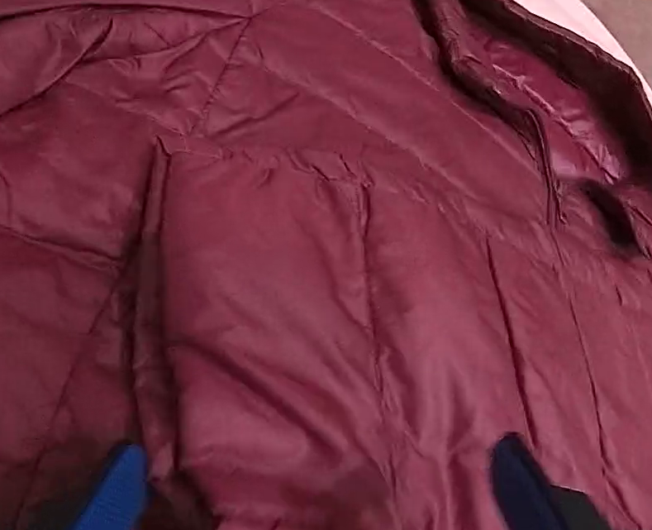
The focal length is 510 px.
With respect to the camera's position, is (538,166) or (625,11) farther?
(625,11)

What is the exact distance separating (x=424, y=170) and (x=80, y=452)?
18.0cm

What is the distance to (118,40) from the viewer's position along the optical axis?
170 mm

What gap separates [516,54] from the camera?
12.87 inches

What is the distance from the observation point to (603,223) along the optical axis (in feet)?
0.982

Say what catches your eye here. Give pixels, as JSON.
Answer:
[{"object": "maroon puffer jacket", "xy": [320, 269]}]

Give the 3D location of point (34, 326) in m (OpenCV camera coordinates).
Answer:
(-0.080, 0.015, 0.123)

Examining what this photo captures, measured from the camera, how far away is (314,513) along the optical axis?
0.408 feet

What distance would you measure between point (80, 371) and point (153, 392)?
0.021 meters

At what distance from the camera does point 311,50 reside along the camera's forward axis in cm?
22.5

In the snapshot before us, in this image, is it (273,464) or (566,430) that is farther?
(566,430)

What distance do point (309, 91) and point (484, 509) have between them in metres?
0.182

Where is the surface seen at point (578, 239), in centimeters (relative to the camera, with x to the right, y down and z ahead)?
(14.9, -1.8, 27.7)

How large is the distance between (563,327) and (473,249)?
0.067m

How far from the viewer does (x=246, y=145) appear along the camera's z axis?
18.4 centimetres

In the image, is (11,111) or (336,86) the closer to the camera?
(11,111)

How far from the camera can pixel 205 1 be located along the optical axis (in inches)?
7.85

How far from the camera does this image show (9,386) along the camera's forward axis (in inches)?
4.44
